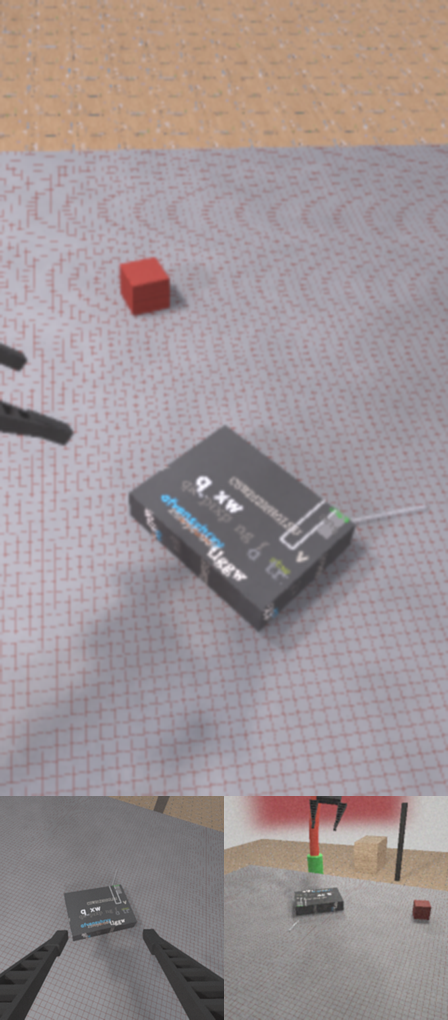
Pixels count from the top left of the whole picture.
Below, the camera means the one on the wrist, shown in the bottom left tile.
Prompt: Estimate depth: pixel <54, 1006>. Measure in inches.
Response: 11.8

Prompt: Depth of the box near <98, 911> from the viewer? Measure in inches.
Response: 15.2

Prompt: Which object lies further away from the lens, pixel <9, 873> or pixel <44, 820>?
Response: pixel <44, 820>

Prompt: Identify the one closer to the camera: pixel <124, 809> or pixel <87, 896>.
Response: pixel <87, 896>

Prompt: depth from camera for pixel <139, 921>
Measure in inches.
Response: 16.9

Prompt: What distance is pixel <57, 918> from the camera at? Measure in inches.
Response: 15.6

